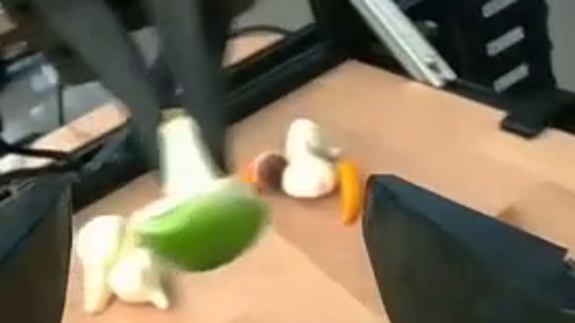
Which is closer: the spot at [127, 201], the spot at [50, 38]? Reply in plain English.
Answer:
Of the spot at [127, 201] and the spot at [50, 38], nearest the camera position is the spot at [50, 38].
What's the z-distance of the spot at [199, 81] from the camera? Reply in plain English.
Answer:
From the viewpoint of this photo, the spot at [199, 81] is 17.4 centimeters away.
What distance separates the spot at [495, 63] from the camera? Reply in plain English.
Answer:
The camera sees the spot at [495, 63] at a depth of 71.9 centimeters.
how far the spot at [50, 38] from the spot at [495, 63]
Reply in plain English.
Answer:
The distance separating the spot at [50, 38] and the spot at [495, 63] is roughly 59.8 centimeters.
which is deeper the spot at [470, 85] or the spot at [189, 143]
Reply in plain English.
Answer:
For the spot at [470, 85] versus the spot at [189, 143], the deeper object is the spot at [470, 85].
